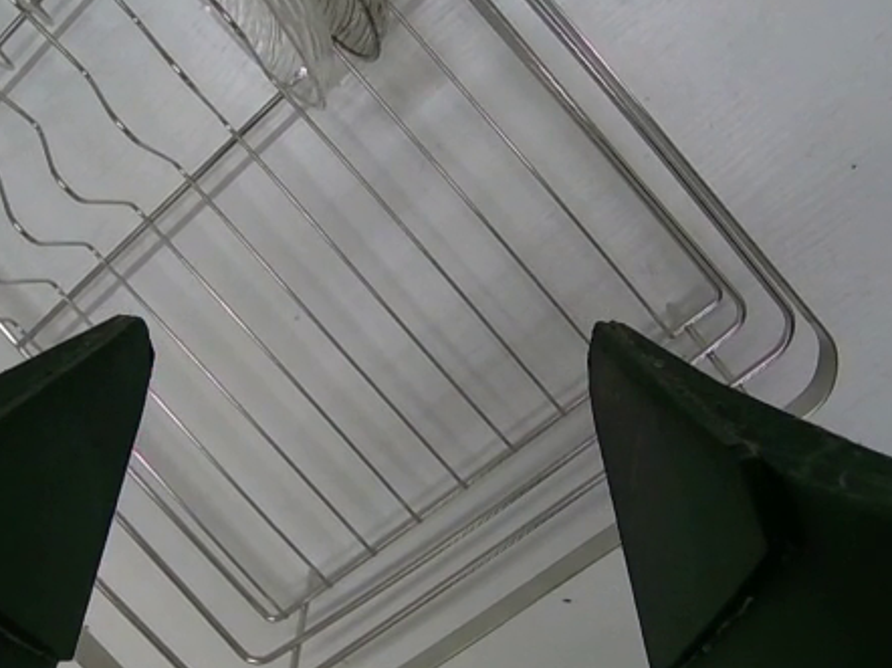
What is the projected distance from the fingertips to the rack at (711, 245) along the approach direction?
Around 5.8 inches forward.
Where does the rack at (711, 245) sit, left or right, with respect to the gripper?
Easy: right.
